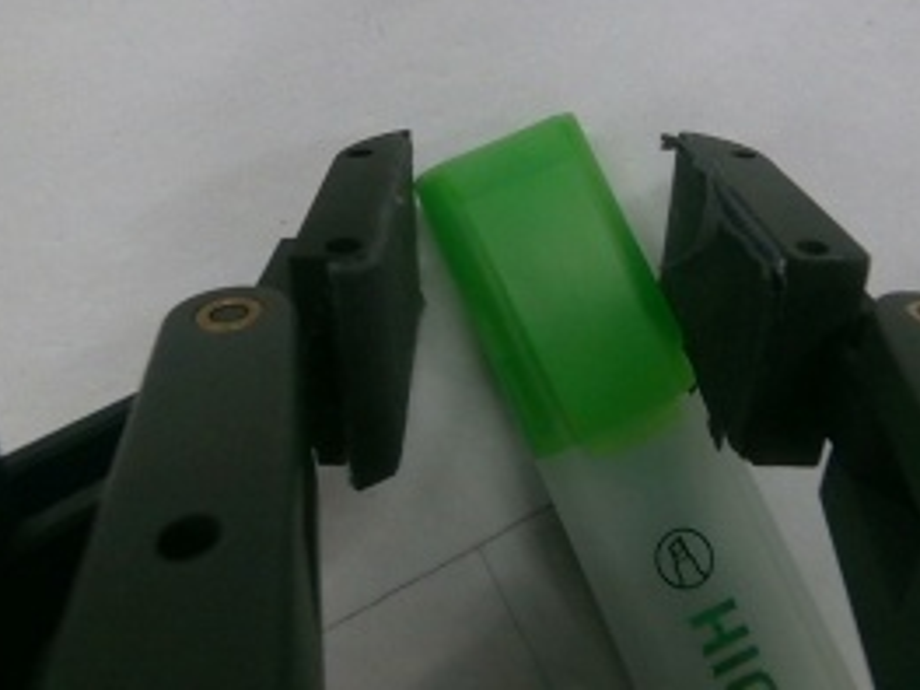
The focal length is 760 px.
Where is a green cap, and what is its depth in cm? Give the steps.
Pixel: (550, 278)
Opposite edges: (486, 150), (632, 441)
Size in pixels = √((632 - 486)² + (441 - 150)²) = 326 px
Actual size ≈ 4.1 cm
Depth = focal length × actual size / size in pixels = 760 × 4.1 / 326 = 9.6 cm
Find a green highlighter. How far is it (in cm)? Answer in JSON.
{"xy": [687, 562], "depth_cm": 9.1}
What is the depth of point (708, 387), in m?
0.087
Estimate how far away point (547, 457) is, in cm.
9.5
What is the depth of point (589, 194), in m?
0.097
